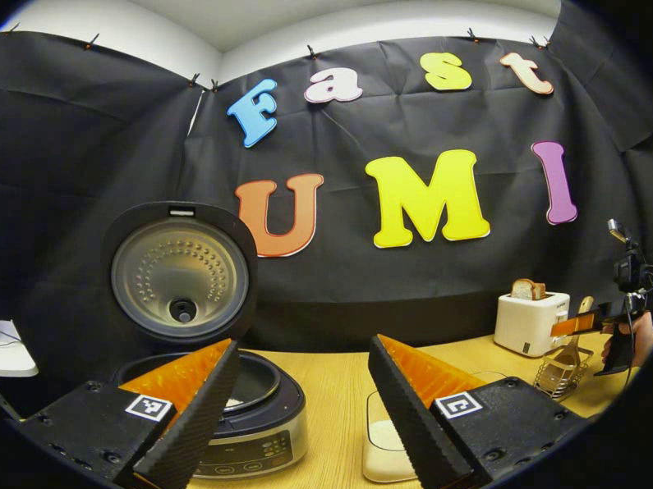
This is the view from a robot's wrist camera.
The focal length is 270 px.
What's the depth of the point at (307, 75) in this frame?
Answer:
Somewhere near 84.8 cm.
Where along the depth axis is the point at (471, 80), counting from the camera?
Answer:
62.6 cm.
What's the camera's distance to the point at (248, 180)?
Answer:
Around 87.5 cm.
